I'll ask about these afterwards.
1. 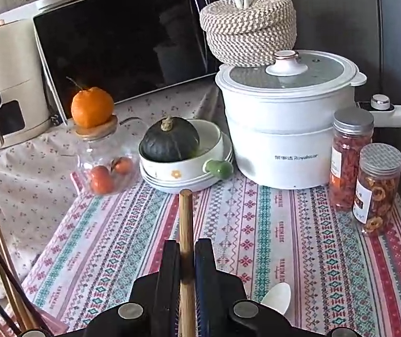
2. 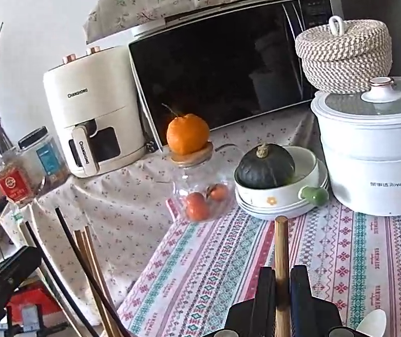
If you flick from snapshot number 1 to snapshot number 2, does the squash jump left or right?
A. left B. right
B.
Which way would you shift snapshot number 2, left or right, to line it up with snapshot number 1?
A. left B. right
A.
